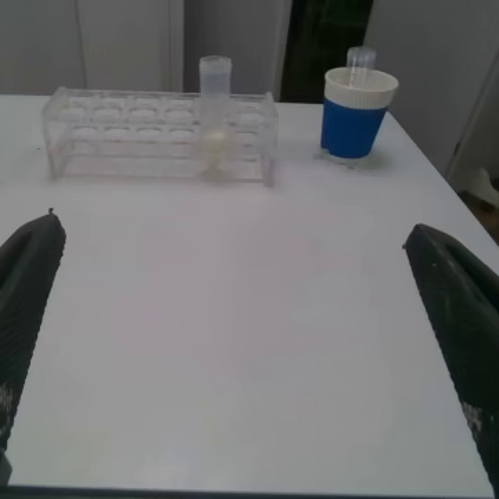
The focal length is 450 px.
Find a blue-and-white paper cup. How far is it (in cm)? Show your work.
Location: (356, 103)
Edges: (324, 112), (383, 116)
Size in pixels = √((383 - 324)² + (116 - 112)²) = 59 px
Actual size ≈ 6.4 cm
Depth = focal length · actual size / size in pixels = 450 · 6.4 / 59 = 48.8 cm
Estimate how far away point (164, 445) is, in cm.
26.2
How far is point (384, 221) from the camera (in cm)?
43.7
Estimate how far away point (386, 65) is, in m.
1.460
